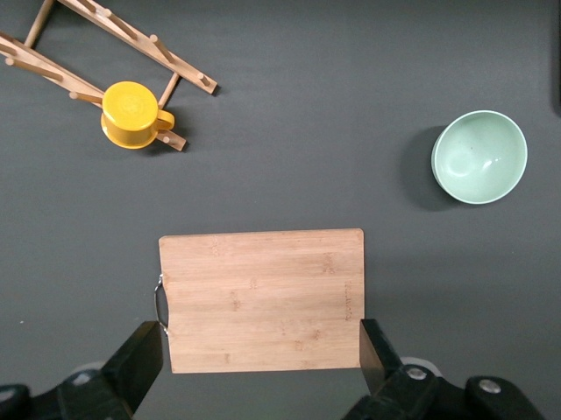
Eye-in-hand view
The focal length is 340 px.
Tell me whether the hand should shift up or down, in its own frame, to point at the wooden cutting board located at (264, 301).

down

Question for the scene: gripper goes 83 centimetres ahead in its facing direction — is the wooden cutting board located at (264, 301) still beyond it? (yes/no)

no

